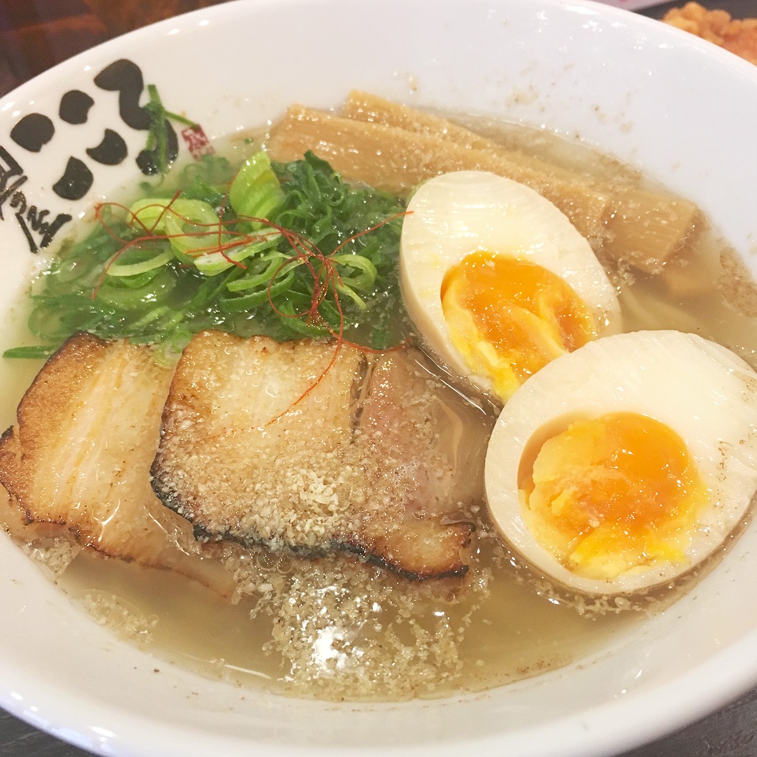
Kindly provide the distance between the chashu pork slice at pixel [313, 452] and the egg white at pixel [495, 231]. Tell me briefly.
Best guess: 6.5 centimeters.
At what distance from the camera does the point at [182, 573] appear? Tell me briefly.
The depth is 16.7 centimeters.
Does the soft-boiled egg half at pixel [500, 280] sit beyond the 50 centimeters mark from the camera?
No
What distance is there between the egg yolk at pixel [613, 496] and the soft-boiled egg half at pixel [500, 280]? Tell me briefly.
approx 5.4 centimeters
From the camera's point of view, is the egg yolk at pixel [613, 496] more than 6.9 centimeters away?
Yes
Could you estimate how far the egg white at pixel [495, 231] is from the camera? Tell me briefly.
About 19.3 centimeters from the camera.
